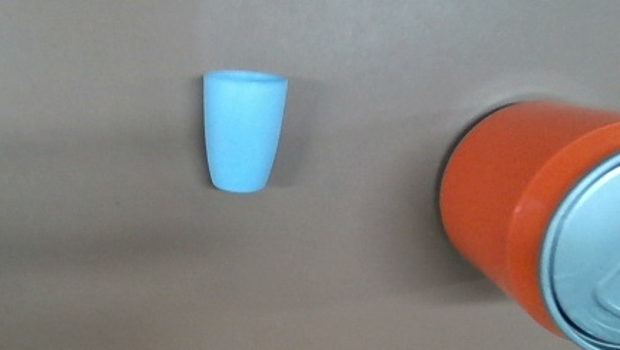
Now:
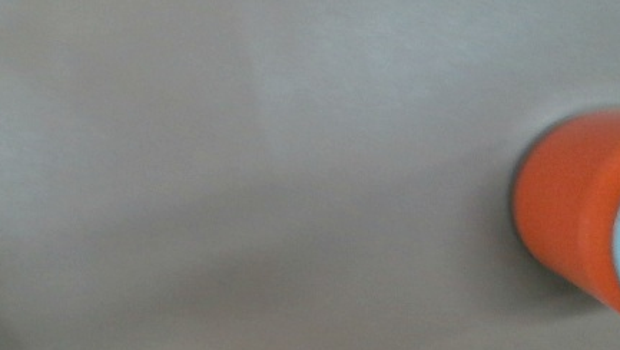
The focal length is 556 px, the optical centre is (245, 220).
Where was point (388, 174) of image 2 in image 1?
[322, 121]
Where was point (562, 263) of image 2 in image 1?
[477, 251]
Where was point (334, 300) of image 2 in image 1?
[236, 245]
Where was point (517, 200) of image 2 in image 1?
[446, 177]
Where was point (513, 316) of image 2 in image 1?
[413, 294]
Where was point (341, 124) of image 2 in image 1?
[284, 54]
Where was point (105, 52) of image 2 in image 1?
out of view
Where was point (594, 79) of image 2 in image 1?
[552, 68]
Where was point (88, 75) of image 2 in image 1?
out of view
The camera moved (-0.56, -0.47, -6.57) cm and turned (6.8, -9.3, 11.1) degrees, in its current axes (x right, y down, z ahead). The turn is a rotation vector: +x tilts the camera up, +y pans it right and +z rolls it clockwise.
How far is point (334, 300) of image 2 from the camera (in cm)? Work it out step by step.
In image 1: (236, 245)
Lens distortion: small
Corrected for the turn = (236, 245) rotated by (-6.8, 9.3, -11.1) degrees = (338, 305)
Parallax in y = 305 - 300 = 5 px, too small to triangulate
Estimated depth: about 65.8 cm
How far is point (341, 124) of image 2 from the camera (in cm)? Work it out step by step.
In image 1: (284, 54)
Lens distortion: small
Corrected for the turn = (284, 54) rotated by (-6.8, 9.3, -11.1) degrees = (347, 108)
Parallax in y = 108 - 124 = -16 px
Pixels from centre = 108 - 220 = -112 px
Depth = (focal length * move down - pixels from centre * move ahead) / parallax = (556 * (-0.47) - (-112) * (-6.57)) / (-16) = (-261.32 - 735.84) / (-16) = -997.16 / (-16) = 62.3 cm
